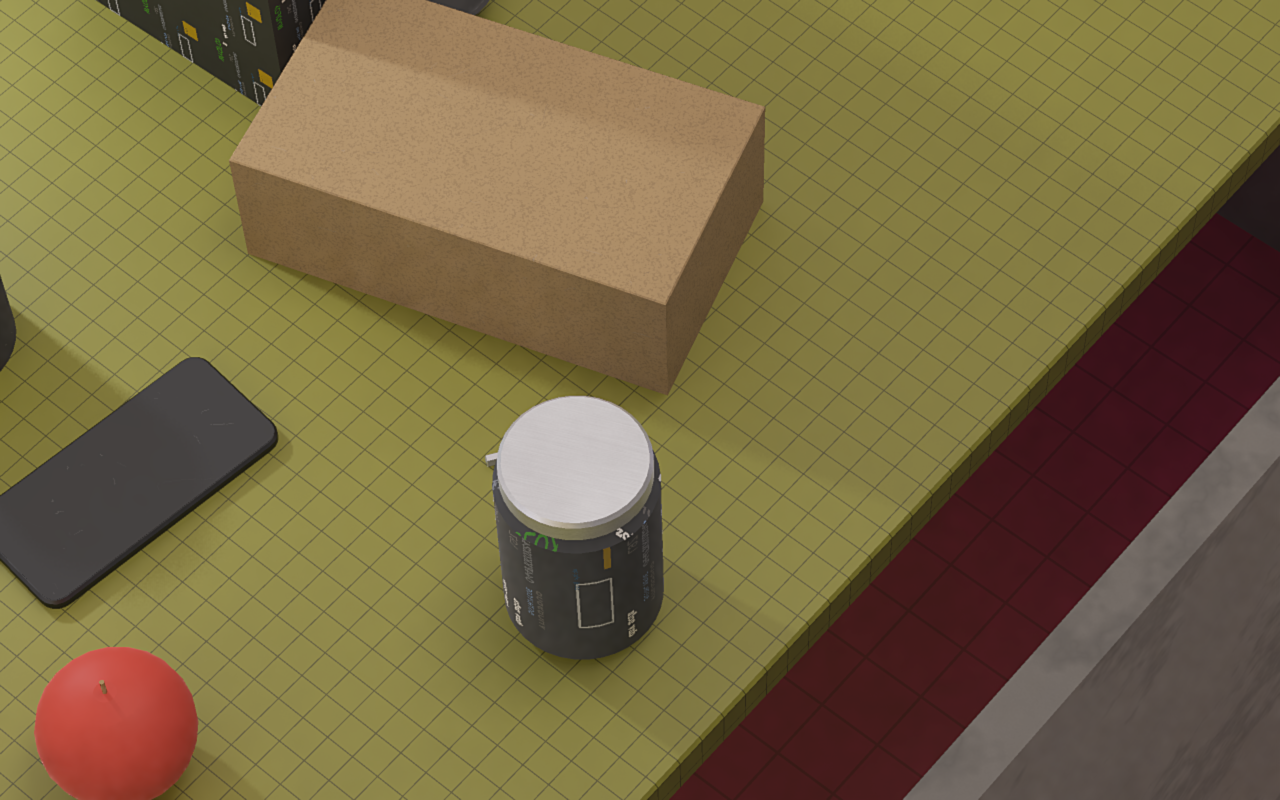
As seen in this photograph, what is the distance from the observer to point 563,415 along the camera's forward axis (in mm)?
1625

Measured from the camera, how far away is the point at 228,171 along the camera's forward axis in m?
1.881

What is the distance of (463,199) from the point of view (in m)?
1.757

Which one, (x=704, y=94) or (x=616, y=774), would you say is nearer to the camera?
(x=616, y=774)

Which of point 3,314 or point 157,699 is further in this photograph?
point 3,314

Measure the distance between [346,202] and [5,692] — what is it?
0.316 metres

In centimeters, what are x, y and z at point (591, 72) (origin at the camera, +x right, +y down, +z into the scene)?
(-2.7, -18.0, 180.3)

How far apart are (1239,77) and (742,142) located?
1.062 ft

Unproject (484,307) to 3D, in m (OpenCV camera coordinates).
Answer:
(-0.085, -0.051, 1.792)

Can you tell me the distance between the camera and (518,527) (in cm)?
161.1

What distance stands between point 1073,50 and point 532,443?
0.485 meters

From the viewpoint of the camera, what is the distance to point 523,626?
1.692 metres

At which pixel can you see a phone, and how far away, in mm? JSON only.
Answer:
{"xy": [129, 480], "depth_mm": 1758}

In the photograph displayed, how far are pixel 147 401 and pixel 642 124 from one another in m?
0.309

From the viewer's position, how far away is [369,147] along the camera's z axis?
177.8 centimetres

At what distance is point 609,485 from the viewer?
160.2 cm

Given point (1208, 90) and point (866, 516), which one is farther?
point (1208, 90)

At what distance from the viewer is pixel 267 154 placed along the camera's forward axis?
1776 millimetres
